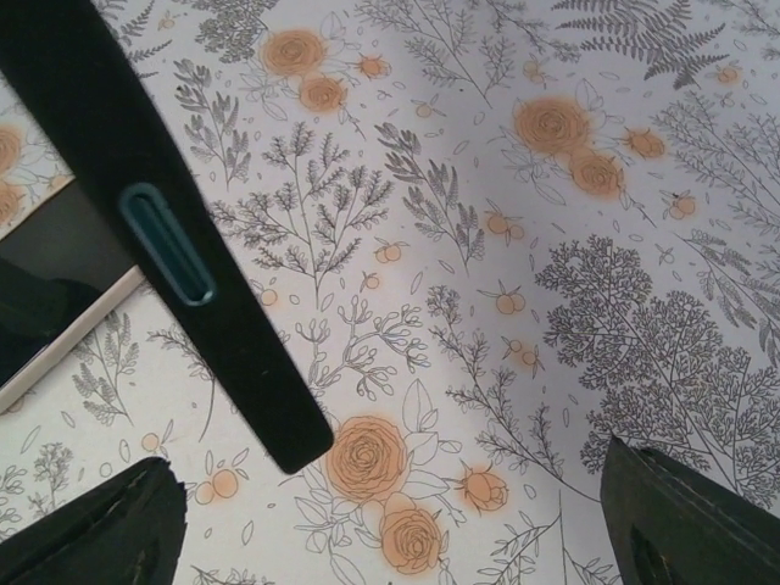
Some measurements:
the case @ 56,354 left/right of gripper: left
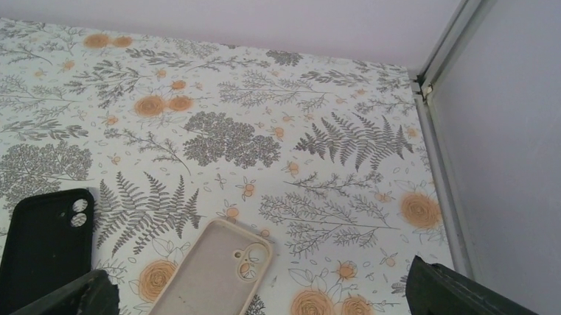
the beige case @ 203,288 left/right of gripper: left
